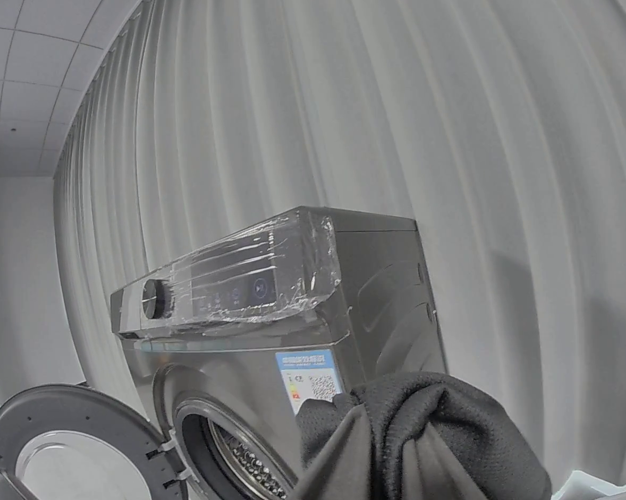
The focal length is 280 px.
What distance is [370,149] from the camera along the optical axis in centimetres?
71.0

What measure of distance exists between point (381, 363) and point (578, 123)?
24.15 inches

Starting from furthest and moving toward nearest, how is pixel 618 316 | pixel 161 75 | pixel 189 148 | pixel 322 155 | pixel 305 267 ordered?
pixel 161 75
pixel 189 148
pixel 322 155
pixel 618 316
pixel 305 267

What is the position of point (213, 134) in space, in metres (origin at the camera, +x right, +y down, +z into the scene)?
(-0.406, -0.451, 1.056)

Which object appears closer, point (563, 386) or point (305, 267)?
point (305, 267)

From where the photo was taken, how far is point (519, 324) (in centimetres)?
48.9

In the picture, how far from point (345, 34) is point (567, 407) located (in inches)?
46.99

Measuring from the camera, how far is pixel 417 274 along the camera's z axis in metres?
0.52

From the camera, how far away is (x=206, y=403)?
0.40 metres

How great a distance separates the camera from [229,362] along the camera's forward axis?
0.33m

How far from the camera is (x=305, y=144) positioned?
2.881ft

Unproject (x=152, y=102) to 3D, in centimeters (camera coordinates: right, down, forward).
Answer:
(-83.2, -72.6, 124.5)

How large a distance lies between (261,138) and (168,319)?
25.85 inches

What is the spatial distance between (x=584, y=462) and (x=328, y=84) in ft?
4.36

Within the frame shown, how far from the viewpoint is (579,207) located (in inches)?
15.97

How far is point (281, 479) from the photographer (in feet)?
1.04

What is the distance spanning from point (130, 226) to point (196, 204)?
2.086 feet

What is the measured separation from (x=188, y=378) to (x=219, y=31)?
1.26 metres

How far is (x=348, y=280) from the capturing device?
10.82 inches

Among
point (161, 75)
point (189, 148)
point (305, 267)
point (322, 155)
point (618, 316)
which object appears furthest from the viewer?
point (161, 75)

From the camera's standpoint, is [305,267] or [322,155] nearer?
[305,267]

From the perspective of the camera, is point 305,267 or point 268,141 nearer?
point 305,267

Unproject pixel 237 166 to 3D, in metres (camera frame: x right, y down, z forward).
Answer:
(-0.270, -0.289, 0.965)
